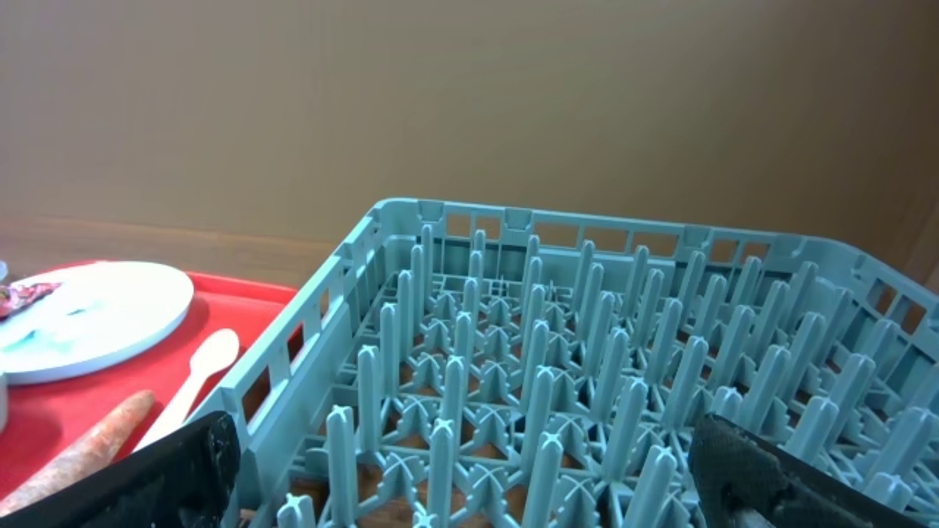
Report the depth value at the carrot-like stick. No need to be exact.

Approx. 28 centimetres

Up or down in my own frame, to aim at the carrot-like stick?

Down

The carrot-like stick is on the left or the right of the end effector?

Left

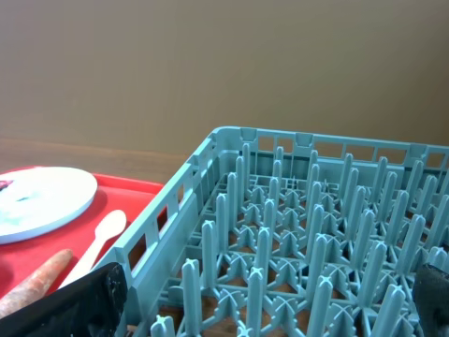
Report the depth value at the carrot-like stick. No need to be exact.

Approx. 28 centimetres

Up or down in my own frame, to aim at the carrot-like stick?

Down

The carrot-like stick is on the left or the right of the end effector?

Left

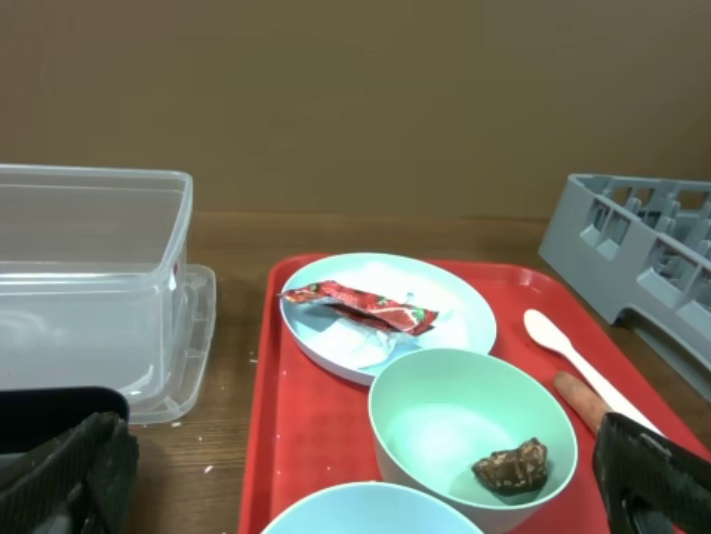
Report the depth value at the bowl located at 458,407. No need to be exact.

Approx. 33 centimetres

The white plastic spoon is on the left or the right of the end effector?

Right

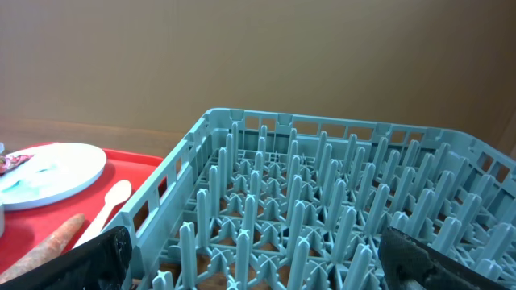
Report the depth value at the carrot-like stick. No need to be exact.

Approx. 28 centimetres

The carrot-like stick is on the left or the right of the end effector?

Left

